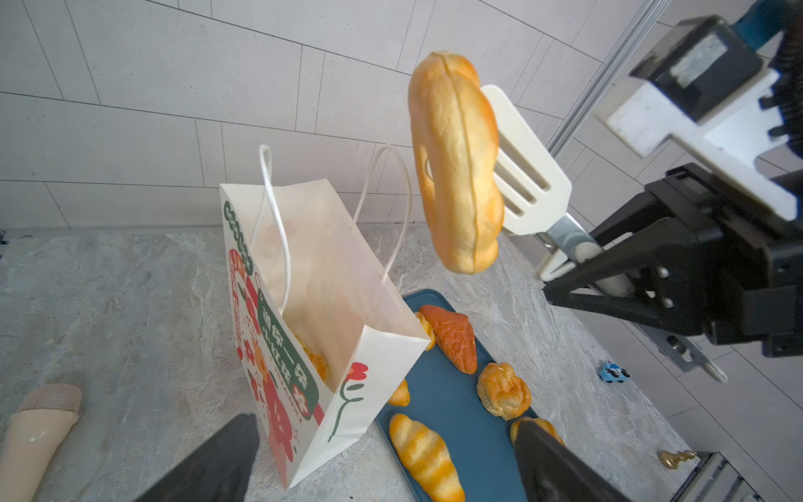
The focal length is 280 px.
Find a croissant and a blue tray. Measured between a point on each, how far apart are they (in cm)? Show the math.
Croissant: at (422, 452), depth ≈ 38.6 cm
Blue tray: at (444, 405), depth ≈ 47.4 cm
Offset in the image plane ≈ 5.3 cm
Depth offset = 47.4 - 38.6 = 8.8 cm
Straight-line distance = sqrt(offset in the image plane^2 + depth offset^2) = sqrt(5.3^2 + 8.8^2) = 10.3 cm
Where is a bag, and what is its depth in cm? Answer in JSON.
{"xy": [310, 403], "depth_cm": 20.9}
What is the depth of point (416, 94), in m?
0.116
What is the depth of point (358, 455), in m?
0.393
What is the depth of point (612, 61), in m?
0.686
